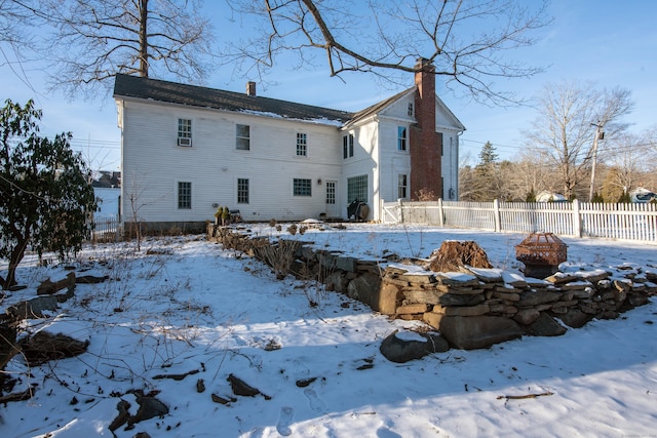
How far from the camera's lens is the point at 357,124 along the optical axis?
751 inches

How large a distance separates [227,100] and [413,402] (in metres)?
18.7

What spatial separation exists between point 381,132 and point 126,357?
16.4 meters

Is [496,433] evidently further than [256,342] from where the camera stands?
No

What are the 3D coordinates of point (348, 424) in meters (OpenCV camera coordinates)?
(0.15, 1.55, 2.63)

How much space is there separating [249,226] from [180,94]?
29.9 ft

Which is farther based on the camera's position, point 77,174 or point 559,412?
point 77,174

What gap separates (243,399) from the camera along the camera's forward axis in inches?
116

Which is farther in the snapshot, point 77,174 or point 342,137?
point 342,137

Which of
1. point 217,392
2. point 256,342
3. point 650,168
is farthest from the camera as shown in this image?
point 650,168

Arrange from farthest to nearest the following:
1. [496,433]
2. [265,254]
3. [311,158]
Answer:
1. [311,158]
2. [265,254]
3. [496,433]

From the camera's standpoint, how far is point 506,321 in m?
4.16

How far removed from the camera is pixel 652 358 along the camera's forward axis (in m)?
3.67

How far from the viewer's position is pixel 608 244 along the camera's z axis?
8.38m

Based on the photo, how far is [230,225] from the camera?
1323 centimetres

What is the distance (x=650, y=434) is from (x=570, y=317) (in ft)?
7.03

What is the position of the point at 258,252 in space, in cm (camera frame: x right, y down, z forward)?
(-163, 78, 809)

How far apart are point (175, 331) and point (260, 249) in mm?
3877

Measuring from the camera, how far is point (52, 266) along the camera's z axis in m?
7.20

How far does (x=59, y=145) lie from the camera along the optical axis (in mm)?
5902

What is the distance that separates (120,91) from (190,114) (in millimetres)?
2926

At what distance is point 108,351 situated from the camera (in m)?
3.46

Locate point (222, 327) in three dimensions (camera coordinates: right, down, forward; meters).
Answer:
(-1.31, 1.34, 4.29)
